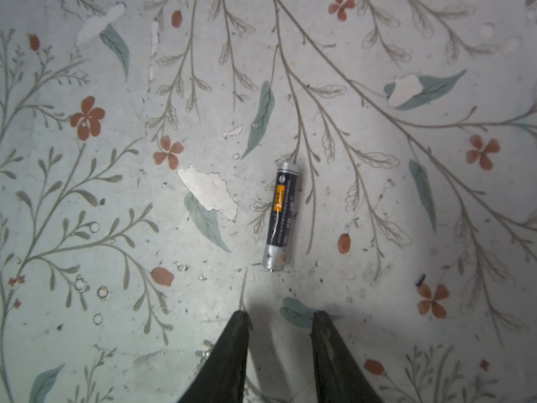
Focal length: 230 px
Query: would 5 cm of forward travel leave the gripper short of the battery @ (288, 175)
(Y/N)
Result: N
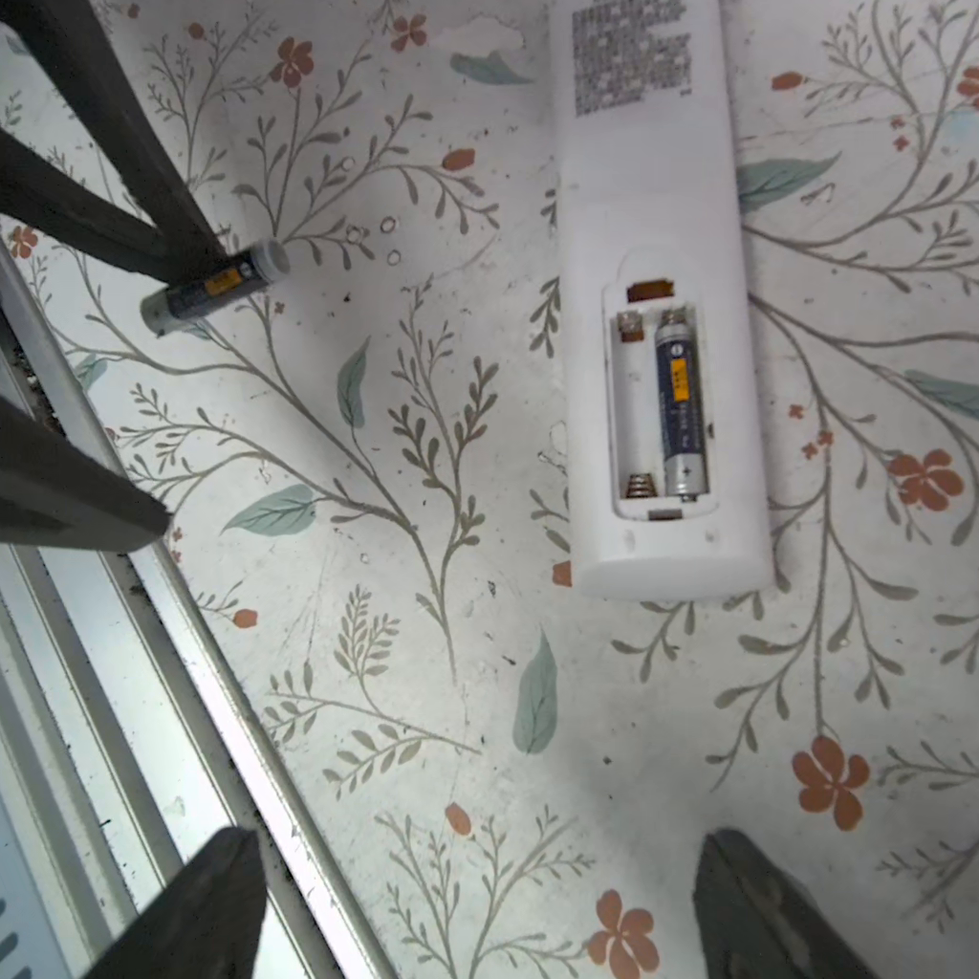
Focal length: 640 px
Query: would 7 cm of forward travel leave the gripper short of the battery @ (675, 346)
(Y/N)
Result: Y
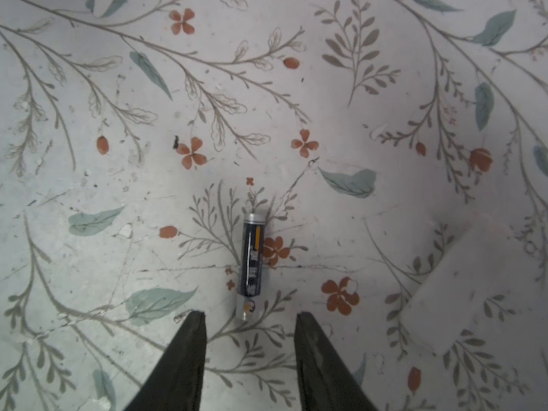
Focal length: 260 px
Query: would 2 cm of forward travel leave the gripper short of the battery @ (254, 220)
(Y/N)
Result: Y
